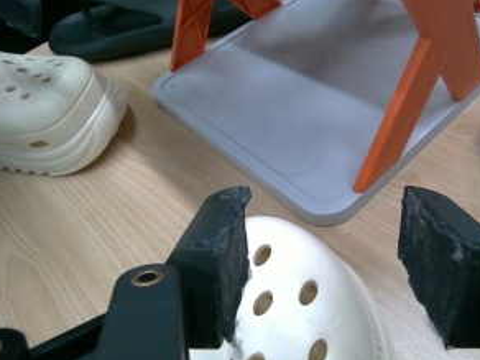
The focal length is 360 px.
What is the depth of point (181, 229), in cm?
24.3
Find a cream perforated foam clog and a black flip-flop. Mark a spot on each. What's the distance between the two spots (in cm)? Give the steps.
Cream perforated foam clog: pixel (35, 109), depth ≈ 25.7 cm
Black flip-flop: pixel (120, 27), depth ≈ 41.3 cm
Offset across the image ≈ 13.4 cm
Depth offset = 41.3 - 25.7 = 15.6 cm
Total distance = sqrt(offset across the image^2 + depth offset^2) = sqrt(13.4^2 + 15.6^2) = 20.6 cm
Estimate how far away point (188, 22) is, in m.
0.329
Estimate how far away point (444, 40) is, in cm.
19.1
